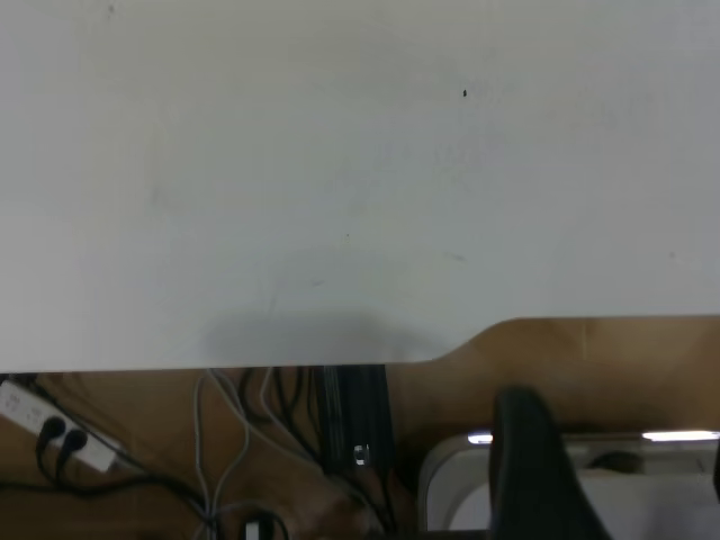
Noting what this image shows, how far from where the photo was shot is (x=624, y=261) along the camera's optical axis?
40.7 cm

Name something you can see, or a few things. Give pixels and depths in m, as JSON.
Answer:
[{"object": "power strip", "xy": [96, 453], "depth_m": 1.167}]

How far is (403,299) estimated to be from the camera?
0.402 metres

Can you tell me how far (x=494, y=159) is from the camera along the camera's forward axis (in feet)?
1.336

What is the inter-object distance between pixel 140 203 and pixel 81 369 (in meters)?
0.101

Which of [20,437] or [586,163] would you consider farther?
[20,437]

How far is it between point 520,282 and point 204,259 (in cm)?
18.5

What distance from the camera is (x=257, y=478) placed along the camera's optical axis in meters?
1.179

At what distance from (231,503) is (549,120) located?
965 mm

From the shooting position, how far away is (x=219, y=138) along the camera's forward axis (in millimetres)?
404

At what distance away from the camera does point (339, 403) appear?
116.1 cm

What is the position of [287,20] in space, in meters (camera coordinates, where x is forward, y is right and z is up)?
(0.408, -0.047, 0.151)

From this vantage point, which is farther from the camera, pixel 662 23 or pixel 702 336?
pixel 702 336

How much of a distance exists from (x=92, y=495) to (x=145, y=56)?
0.968 meters

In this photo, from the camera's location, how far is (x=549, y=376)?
119.9 cm

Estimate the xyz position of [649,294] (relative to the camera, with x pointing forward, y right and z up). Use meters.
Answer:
(0.407, 0.165, -0.010)

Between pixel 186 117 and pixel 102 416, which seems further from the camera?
pixel 102 416

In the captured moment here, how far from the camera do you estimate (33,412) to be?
1163mm
